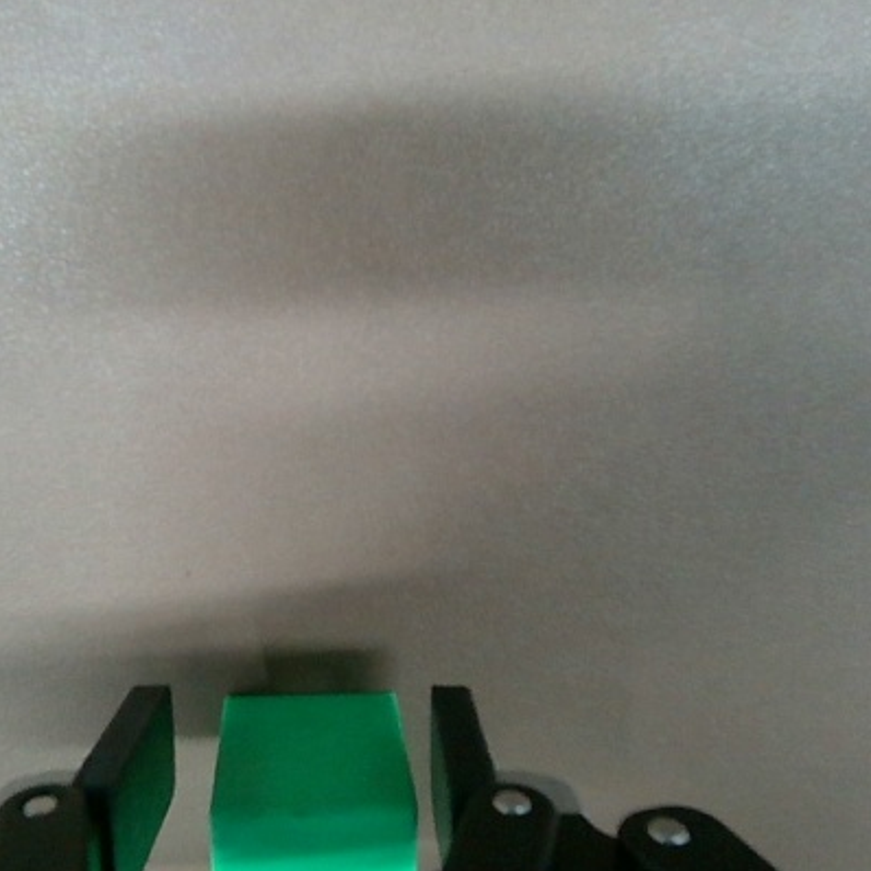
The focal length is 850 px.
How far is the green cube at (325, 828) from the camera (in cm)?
14.0
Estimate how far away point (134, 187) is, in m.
0.139
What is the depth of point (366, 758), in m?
0.151
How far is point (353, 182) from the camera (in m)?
0.141
